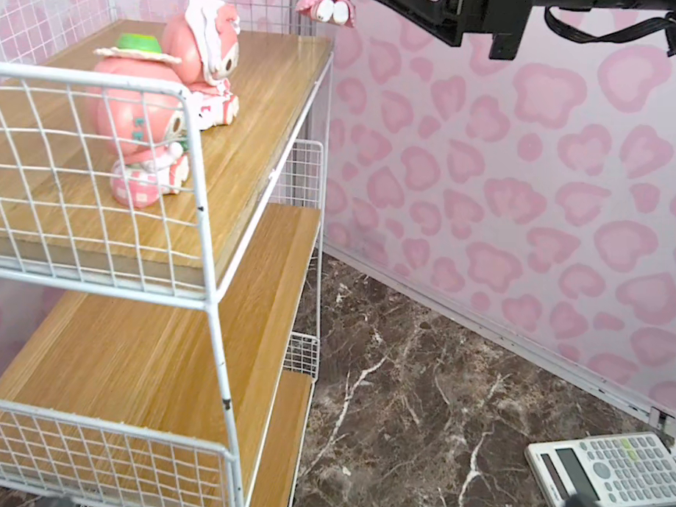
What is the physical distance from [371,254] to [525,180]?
12.54 inches

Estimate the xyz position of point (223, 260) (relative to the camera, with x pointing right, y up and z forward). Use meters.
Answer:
(-0.045, -0.002, 0.190)

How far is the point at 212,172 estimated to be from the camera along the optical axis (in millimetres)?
233

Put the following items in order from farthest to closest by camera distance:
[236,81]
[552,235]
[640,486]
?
[552,235] → [640,486] → [236,81]

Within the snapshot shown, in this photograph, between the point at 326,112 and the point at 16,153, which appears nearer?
the point at 16,153

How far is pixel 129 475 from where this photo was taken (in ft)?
0.965

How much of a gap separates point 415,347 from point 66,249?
59.3 cm

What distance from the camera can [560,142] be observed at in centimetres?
66.4

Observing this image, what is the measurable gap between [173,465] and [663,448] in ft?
1.951

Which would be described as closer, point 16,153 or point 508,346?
point 16,153

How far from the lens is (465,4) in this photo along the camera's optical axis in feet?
0.829

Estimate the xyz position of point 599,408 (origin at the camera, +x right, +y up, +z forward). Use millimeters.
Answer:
(341, -189, 672)

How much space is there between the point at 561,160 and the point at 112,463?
622mm

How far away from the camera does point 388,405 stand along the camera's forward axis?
2.117ft

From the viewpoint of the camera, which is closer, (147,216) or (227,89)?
(147,216)

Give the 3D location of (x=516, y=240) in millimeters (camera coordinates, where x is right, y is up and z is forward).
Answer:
(267, 20, 760)

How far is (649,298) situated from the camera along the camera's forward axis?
69.1 cm

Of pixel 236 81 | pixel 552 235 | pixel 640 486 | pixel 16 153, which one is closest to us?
pixel 16 153

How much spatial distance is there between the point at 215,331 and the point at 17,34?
44.3cm

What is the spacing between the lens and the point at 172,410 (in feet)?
1.077

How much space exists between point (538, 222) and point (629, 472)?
312 mm

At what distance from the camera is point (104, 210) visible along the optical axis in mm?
202

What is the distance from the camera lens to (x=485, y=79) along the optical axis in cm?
68.2
